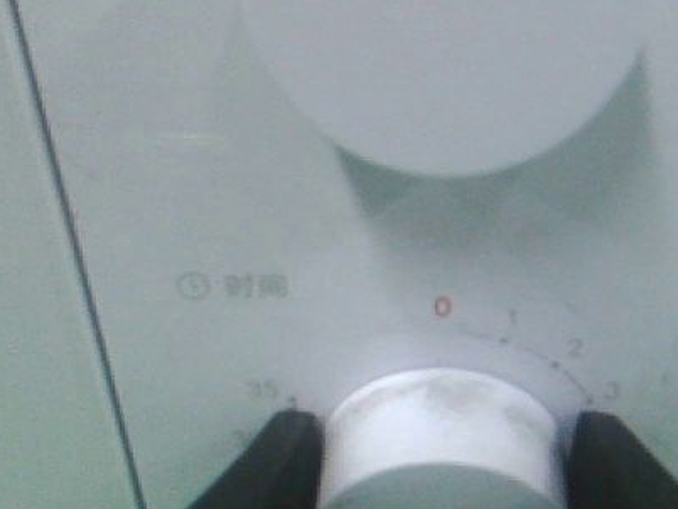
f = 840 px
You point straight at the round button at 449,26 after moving 0.0 centimeters right and 6.4 centimeters up.
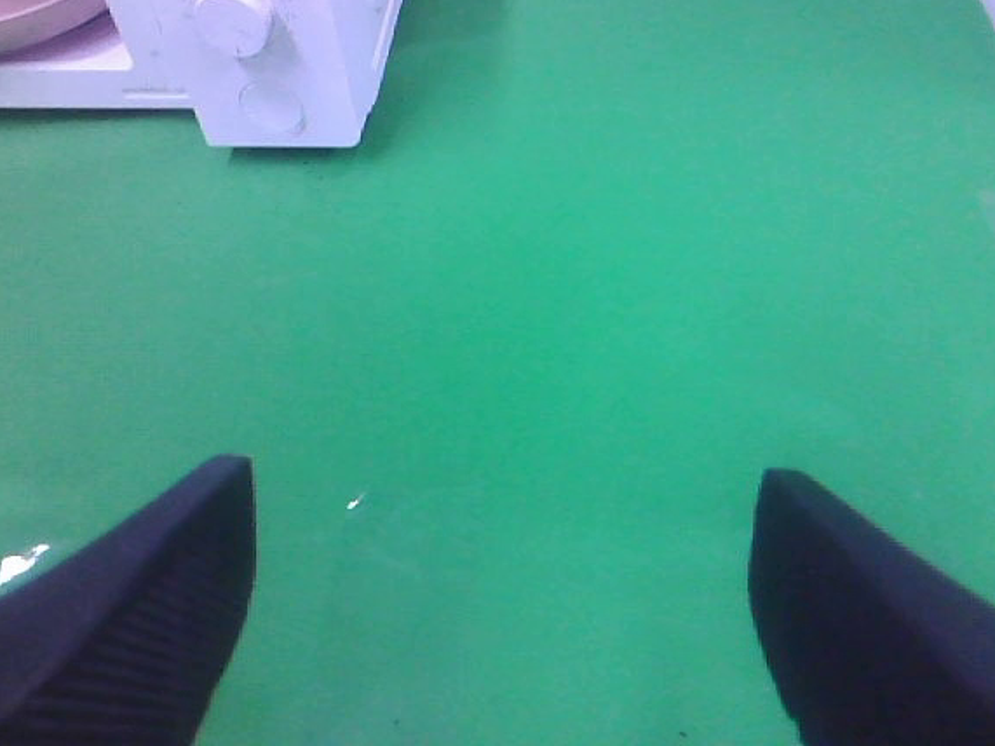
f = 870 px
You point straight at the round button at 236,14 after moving 13.0 centimeters left and 4.7 centimeters up.
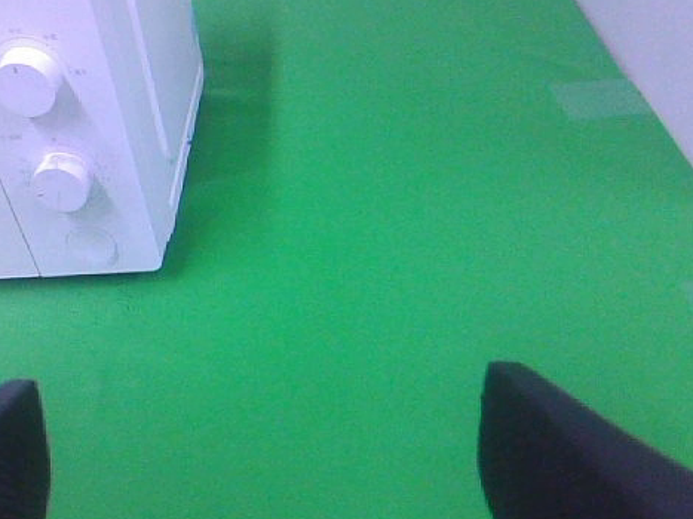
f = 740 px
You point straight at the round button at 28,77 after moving 11.7 centimeters left and 0.2 centimeters up.
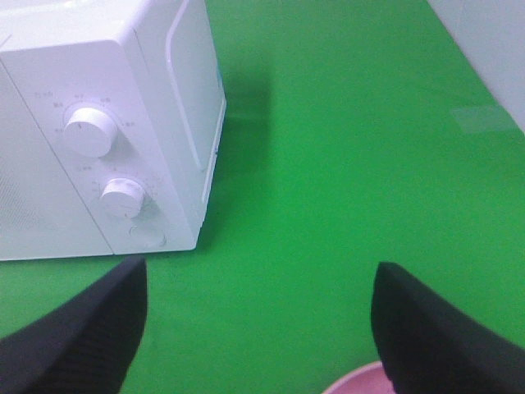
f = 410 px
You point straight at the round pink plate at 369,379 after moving 8.4 centimeters right and 18.1 centimeters down.
